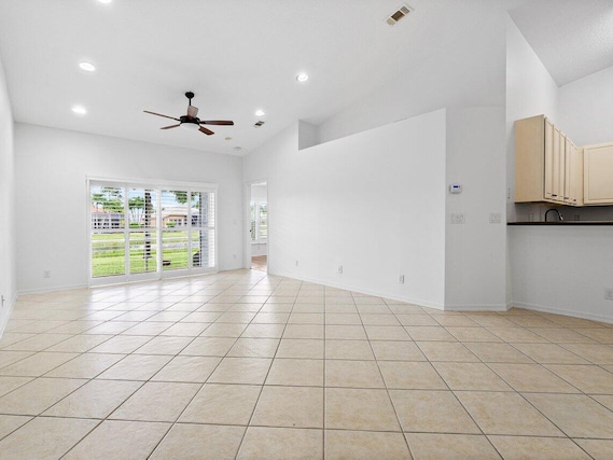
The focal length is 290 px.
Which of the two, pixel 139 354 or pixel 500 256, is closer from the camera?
pixel 139 354

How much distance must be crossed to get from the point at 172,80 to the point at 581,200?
7105mm

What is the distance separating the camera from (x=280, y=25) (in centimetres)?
333

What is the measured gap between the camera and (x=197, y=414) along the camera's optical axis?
177cm

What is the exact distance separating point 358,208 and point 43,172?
550 cm

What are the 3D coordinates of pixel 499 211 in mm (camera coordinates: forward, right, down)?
(3747, 2537, -241)

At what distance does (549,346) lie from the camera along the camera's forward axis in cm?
269

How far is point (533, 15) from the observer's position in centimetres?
366

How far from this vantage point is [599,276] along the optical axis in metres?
3.36

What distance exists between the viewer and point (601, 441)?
4.98 ft

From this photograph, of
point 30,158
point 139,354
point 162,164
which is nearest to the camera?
point 139,354

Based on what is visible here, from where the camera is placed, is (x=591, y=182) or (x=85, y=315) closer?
(x=85, y=315)

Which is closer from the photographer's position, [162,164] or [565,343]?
[565,343]

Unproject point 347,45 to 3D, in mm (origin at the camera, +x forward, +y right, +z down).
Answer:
(3848, 552, -2476)

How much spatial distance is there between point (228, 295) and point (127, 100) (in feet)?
11.4

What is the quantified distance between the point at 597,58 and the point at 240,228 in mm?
7681

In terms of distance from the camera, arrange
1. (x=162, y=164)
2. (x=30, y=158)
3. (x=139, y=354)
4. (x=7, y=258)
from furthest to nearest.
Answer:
1. (x=162, y=164)
2. (x=30, y=158)
3. (x=7, y=258)
4. (x=139, y=354)

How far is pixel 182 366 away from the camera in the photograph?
237 cm

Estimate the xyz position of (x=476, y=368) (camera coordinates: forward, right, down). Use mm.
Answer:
(2286, 1365, 1114)

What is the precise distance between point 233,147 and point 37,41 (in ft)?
12.6

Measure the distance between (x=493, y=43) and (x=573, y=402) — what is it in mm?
4113

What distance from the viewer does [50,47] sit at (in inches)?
130

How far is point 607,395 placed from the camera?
6.28ft
